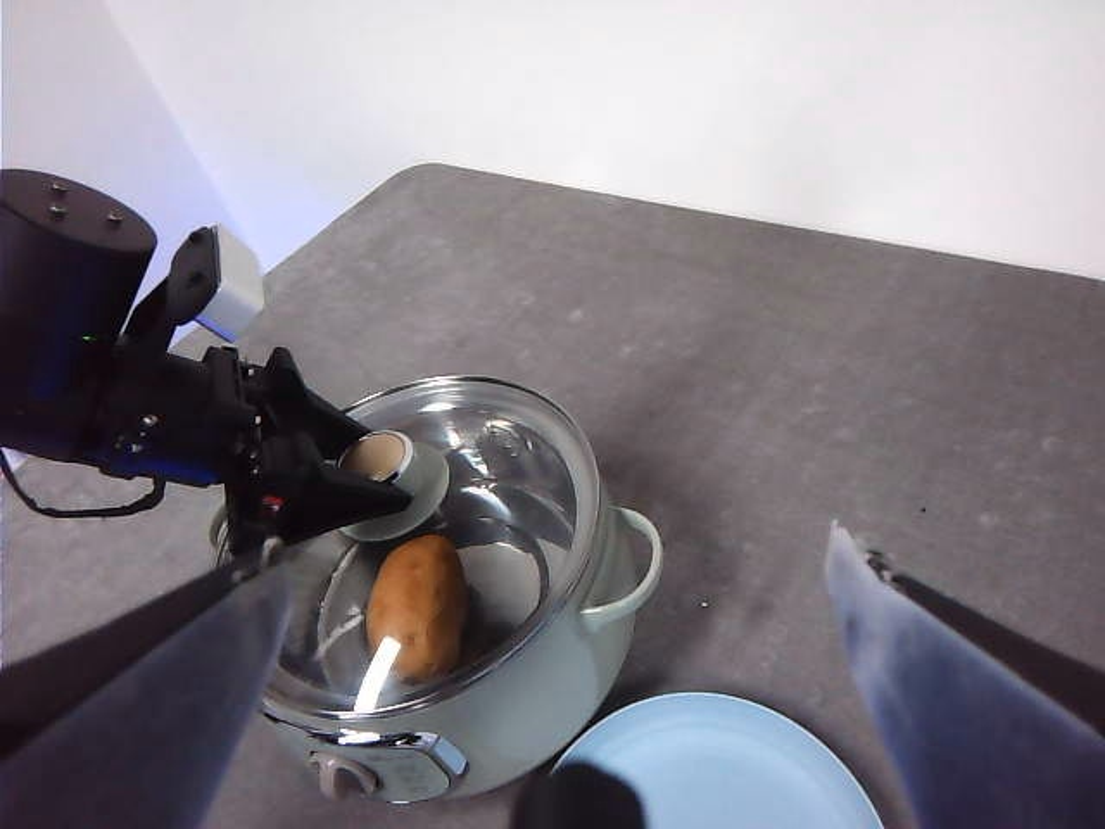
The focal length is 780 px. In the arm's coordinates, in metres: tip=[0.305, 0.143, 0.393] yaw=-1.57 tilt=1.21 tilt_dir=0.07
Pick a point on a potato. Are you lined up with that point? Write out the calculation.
Potato: pixel (416, 605)
Spot straight below the gripper: below the picture
Offset right in the picture: about -0.134 m
Offset up in the picture: about 0.184 m
Picture right, in the arm's axes = (cos(yaw), sin(yaw)) = (cos(-1.57), sin(-1.57)) = (0.001, -1.000)
Picture up, in the arm's axes = (-sin(yaw), cos(yaw)) = (1.000, 0.001)
Move = offset right * picture right + offset up * picture up = -0.134 * (0.001, -1.000) + 0.184 * (1.000, 0.001) = (0.184, 0.134) m
New position = tip + move = (0.305, 0.143) + (0.184, 0.134) = (0.489, 0.277) m
Length of the move = sqrt(0.184^2 + 0.134^2) = 0.228 m
Lined up (within 0.02 m)? 0.228 >= 0.02, so no
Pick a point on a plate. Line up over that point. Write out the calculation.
Plate: pixel (726, 767)
Spot straight below the gripper: below the picture
Offset right in the picture: about 0.037 m
Offset up in the picture: about 0.117 m
Picture right, in the arm's axes = (cos(yaw), sin(yaw)) = (cos(-1.57), sin(-1.57)) = (0.001, -1.000)
Picture up, in the arm's axes = (-sin(yaw), cos(yaw)) = (1.000, 0.001)
Move = offset right * picture right + offset up * picture up = 0.037 * (0.001, -1.000) + 0.117 * (1.000, 0.001) = (0.117, -0.037) m
New position = tip + move = (0.305, 0.143) + (0.117, -0.037) = (0.422, 0.106) m
Length of the move = sqrt(0.117^2 + (-0.037)^2) = 0.123 m
Lined up already (within 0.02 m)? 0.123 >= 0.02, so no
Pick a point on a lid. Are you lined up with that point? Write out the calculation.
Lid: pixel (503, 468)
Spot straight below the gripper: below the picture
Offset right in the picture: about -0.093 m
Offset up in the picture: about 0.302 m
Picture right, in the arm's axes = (cos(yaw), sin(yaw)) = (cos(-1.57), sin(-1.57)) = (0.001, -1.000)
Picture up, in the arm's axes = (-sin(yaw), cos(yaw)) = (1.000, 0.001)
Move = offset right * picture right + offset up * picture up = -0.093 * (0.001, -1.000) + 0.302 * (1.000, 0.001) = (0.302, 0.093) m
New position = tip + move = (0.305, 0.143) + (0.302, 0.093) = (0.607, 0.236) m
Length of the move = sqrt(0.302^2 + 0.093^2) = 0.316 m
Lined up (within 0.02 m)? 0.316 >= 0.02, so no
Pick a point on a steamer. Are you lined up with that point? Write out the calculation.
Steamer: pixel (520, 708)
Spot straight below the gripper: below the picture
Offset right in the picture: about -0.071 m
Offset up in the picture: about 0.123 m
Picture right, in the arm's axes = (cos(yaw), sin(yaw)) = (cos(-1.57), sin(-1.57)) = (0.001, -1.000)
Picture up, in the arm's axes = (-sin(yaw), cos(yaw)) = (1.000, 0.001)
Move = offset right * picture right + offset up * picture up = -0.071 * (0.001, -1.000) + 0.123 * (1.000, 0.001) = (0.123, 0.071) m
New position = tip + move = (0.305, 0.143) + (0.123, 0.071) = (0.428, 0.214) m
Length of the move = sqrt(0.123^2 + 0.071^2) = 0.142 m
Lined up (within 0.02 m)? 0.142 >= 0.02, so no
